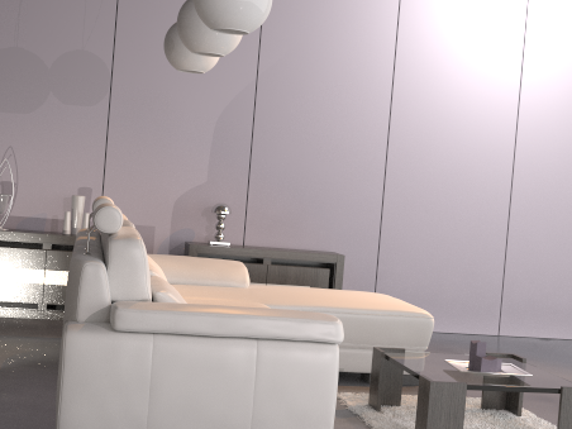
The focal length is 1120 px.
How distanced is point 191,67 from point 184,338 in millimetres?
2536

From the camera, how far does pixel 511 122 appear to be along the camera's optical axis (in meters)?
8.39

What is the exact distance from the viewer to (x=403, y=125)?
8.25 m

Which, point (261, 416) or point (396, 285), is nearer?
point (261, 416)

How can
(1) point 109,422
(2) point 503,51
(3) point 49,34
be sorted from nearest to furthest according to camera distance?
(1) point 109,422
(3) point 49,34
(2) point 503,51

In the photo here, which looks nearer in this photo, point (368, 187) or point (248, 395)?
point (248, 395)

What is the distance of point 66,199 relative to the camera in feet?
25.8

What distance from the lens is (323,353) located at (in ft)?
12.7

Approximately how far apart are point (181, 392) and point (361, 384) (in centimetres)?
215

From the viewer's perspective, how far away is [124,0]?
789cm

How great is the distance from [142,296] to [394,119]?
452 cm

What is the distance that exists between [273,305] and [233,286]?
63 centimetres

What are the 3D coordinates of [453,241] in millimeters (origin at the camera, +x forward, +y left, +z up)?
(8348, -1260, -200)

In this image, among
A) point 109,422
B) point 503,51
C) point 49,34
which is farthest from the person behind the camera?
point 503,51

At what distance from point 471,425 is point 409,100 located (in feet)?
12.7

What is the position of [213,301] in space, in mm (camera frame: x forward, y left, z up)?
(5446, 346, -421)

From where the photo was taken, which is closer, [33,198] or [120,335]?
[120,335]

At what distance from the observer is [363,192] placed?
27.0ft

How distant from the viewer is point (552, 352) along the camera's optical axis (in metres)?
7.68

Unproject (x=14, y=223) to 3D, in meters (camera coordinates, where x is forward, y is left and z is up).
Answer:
(7.82, 1.83, -0.06)

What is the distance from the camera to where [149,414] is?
3.78 meters

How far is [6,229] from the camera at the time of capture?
7.56 meters

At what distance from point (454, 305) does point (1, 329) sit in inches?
131
